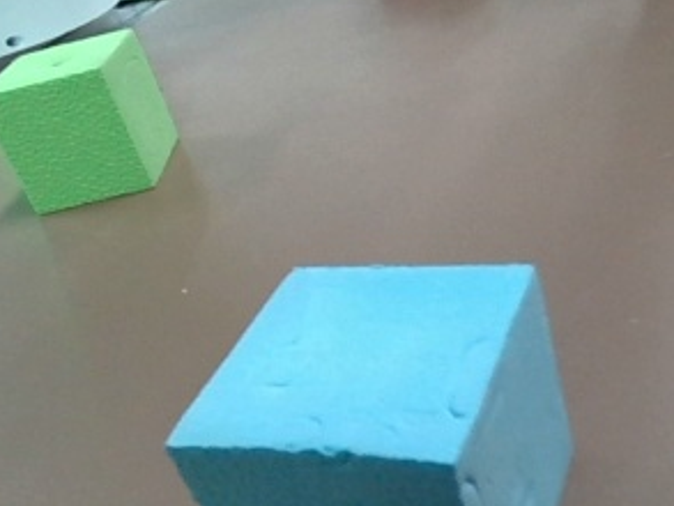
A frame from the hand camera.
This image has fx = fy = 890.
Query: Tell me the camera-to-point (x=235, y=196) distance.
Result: 41.6 cm.
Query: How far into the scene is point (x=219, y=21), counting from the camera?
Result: 69.2 cm.
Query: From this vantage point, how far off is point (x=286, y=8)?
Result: 67.5 cm.
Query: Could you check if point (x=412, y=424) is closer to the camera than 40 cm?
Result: Yep.
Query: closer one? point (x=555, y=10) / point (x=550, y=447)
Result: Point (x=550, y=447).
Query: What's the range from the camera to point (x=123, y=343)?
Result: 33.4 cm.
